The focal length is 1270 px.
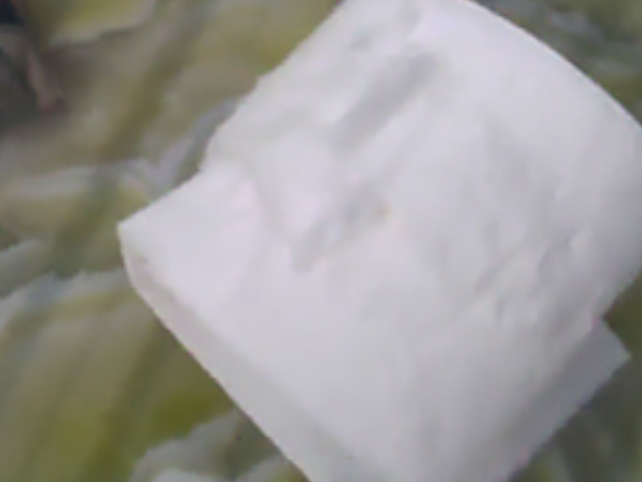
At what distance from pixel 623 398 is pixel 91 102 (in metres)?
0.204

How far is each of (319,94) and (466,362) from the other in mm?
74

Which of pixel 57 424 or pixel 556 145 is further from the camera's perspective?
pixel 57 424

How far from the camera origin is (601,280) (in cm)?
33.9

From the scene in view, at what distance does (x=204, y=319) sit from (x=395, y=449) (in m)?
0.056

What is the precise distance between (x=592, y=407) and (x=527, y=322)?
0.125 meters

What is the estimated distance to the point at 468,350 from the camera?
1.046 ft

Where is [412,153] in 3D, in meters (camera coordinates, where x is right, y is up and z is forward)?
(0.022, 0.021, 0.306)

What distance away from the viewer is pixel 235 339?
30.7 cm

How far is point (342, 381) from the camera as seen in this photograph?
30.8 cm

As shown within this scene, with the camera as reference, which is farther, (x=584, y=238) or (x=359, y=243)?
(x=584, y=238)

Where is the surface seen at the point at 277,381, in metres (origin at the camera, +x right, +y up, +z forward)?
(-0.011, -0.034, 0.308)

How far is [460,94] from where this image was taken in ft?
1.017

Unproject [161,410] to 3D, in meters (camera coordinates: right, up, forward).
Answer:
(-0.049, -0.052, 0.392)

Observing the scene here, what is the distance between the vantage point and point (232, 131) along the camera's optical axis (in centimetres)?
32.4

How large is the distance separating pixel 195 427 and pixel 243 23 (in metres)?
0.125

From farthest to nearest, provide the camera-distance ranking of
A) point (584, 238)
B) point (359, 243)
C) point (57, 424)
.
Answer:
point (57, 424) > point (584, 238) > point (359, 243)

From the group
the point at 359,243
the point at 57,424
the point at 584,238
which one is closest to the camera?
the point at 359,243

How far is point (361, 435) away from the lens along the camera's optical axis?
313 mm

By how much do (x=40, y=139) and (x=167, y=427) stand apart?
0.097 m

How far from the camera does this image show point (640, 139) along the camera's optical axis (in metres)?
0.334

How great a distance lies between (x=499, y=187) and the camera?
1.024ft

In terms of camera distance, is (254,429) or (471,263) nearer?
(471,263)
